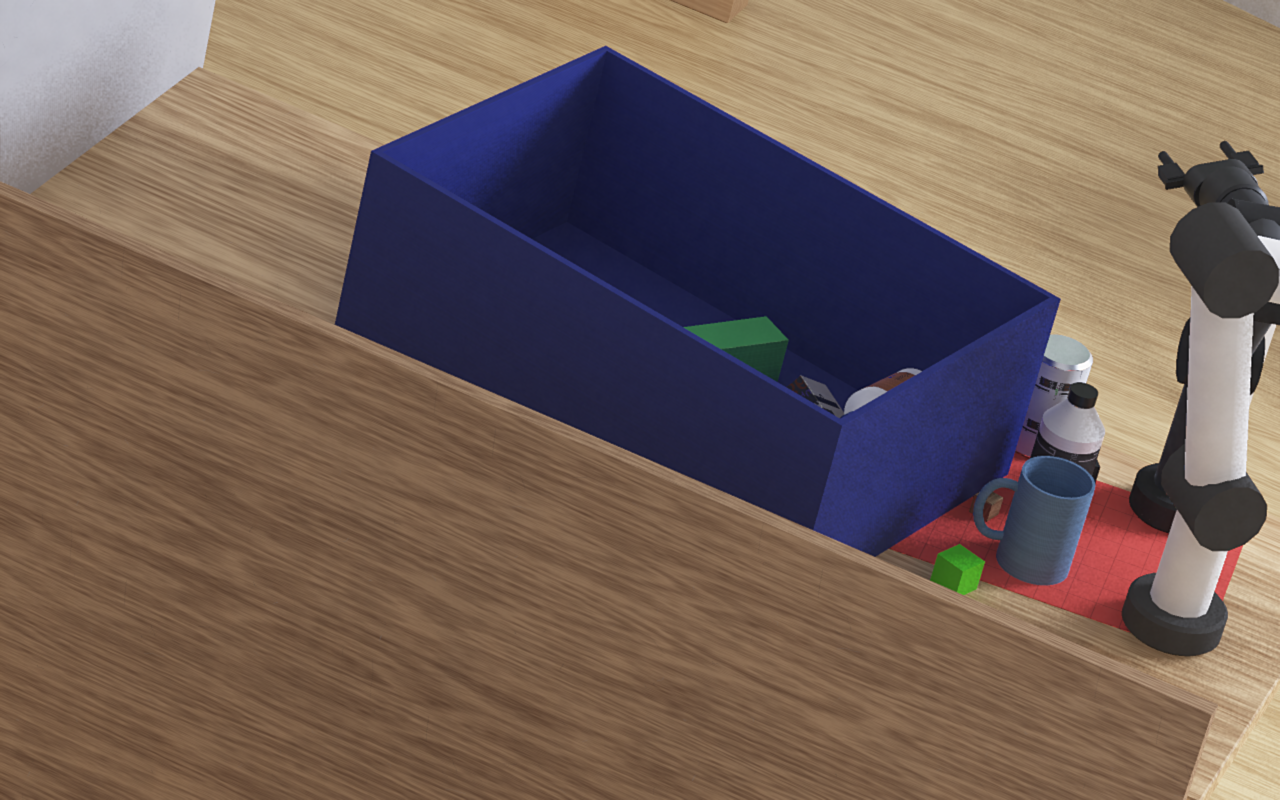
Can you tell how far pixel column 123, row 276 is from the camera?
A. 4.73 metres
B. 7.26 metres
A. 4.73 metres
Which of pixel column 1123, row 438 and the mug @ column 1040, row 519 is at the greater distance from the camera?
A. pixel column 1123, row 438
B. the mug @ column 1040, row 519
A. pixel column 1123, row 438
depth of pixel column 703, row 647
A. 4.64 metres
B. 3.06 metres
A. 4.64 metres
